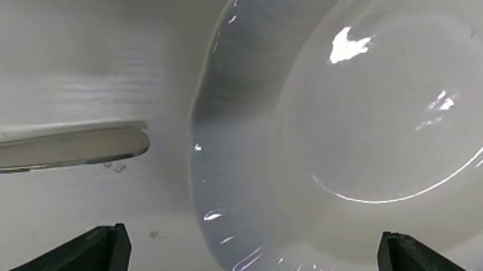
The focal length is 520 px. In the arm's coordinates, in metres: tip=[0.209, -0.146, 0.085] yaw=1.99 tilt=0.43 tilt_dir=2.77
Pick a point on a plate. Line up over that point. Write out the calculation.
Plate: at (442, 87)
Spot straight below the gripper: (219, 172)
Gap right in the image ~ 0.108 m
Gap up in the image ~ 0.008 m
Image right, in the arm's axes = (cos(yaw), sin(yaw)) = (cos(1.99), sin(1.99)) = (-0.407, 0.913)
Image up, in the arm's axes = (-sin(yaw), cos(yaw)) = (-0.913, -0.407)
Move = gap right * image right + gap up * image up = 0.108 * (-0.407, 0.913) + 0.008 * (-0.913, -0.407) = (-0.051, 0.095) m
New position = tip + move = (0.209, -0.146) + (-0.051, 0.095) = (0.158, -0.051) m
Length of the move = sqrt((-0.051)**2 + 0.095**2) = 0.108 m
Lined up already (within 0.02 m)? 0.108 >= 0.02, so no
